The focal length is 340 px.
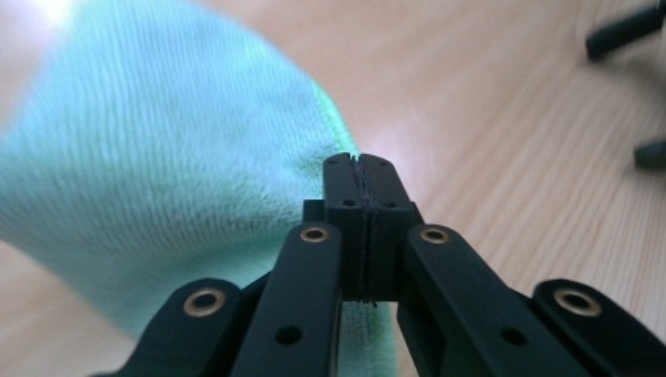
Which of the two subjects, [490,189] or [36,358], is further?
[490,189]

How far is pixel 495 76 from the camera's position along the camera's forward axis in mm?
236

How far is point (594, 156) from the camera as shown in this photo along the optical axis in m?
0.208

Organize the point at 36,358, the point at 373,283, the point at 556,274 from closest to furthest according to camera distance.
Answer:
the point at 373,283 → the point at 36,358 → the point at 556,274

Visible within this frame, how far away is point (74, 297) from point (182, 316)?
119 mm

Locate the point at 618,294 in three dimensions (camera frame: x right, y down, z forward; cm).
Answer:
(14.0, 5.2, 16.5)

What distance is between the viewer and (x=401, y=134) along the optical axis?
20.3 cm

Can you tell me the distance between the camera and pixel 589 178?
199 mm

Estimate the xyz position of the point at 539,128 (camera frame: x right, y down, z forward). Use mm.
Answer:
(133, -38, 215)

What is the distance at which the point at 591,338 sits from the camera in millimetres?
52

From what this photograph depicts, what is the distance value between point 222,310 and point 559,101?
0.257 metres

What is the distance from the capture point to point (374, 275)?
0.090m

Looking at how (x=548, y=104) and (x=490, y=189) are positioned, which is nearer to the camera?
(x=490, y=189)

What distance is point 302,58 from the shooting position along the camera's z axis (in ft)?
0.749

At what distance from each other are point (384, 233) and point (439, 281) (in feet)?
0.089

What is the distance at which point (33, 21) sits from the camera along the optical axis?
227mm

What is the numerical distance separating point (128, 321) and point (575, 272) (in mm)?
205

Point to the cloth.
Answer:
[157, 172]
